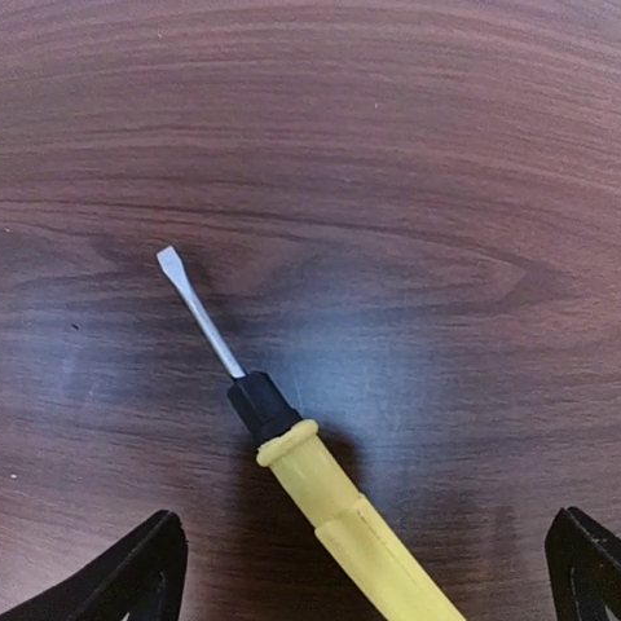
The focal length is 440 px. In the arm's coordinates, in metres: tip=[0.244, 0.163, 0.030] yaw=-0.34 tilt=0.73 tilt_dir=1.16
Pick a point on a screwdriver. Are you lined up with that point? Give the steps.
Screwdriver: at (349, 527)
Spot straight below the gripper: (365, 534)
Gap right in the picture ≈ -0.004 m
Gap up in the picture ≈ 0.002 m
Picture right, in the arm's axes = (cos(yaw), sin(yaw)) = (cos(-0.34), sin(-0.34)) = (0.943, -0.333)
Picture up, in the arm's axes = (-sin(yaw), cos(yaw)) = (0.333, 0.943)
Move = gap right × picture right + gap up × picture up = -0.004 × (0.943, -0.333) + 0.002 × (0.333, 0.943) = (-0.003, 0.003) m
Goal = tip + move = (0.244, 0.163) + (-0.003, 0.003) = (0.241, 0.166) m
Distance to move = √((-0.003)² + 0.003²) = 0.004 m
Lined up (within 0.02 m)? 0.004 < 0.02, so yes
